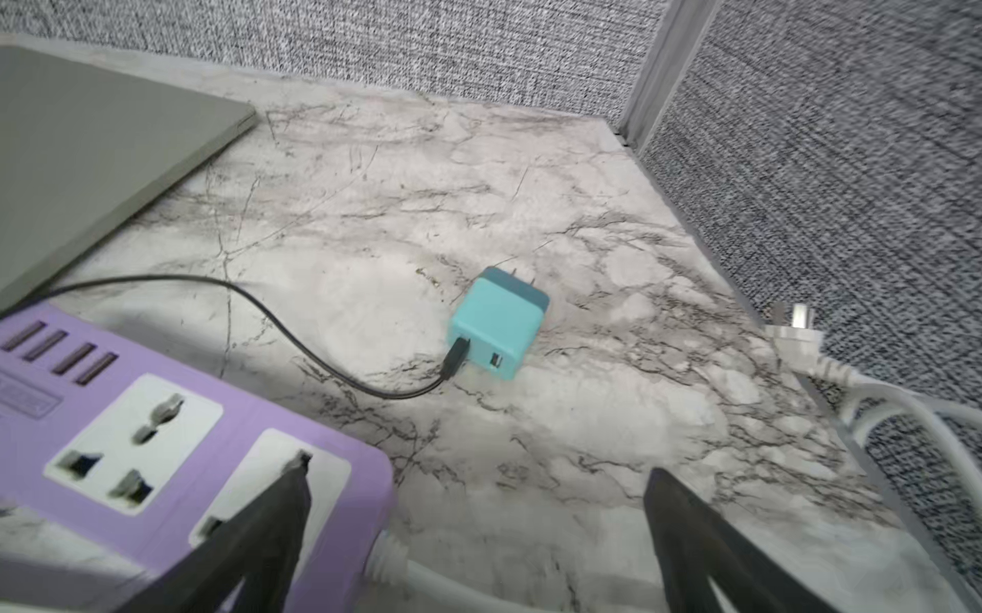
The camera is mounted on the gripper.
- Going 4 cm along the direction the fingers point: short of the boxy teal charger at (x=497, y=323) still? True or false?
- True.
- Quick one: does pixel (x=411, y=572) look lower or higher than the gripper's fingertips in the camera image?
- Lower.
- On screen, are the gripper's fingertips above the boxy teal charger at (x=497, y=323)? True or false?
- False.
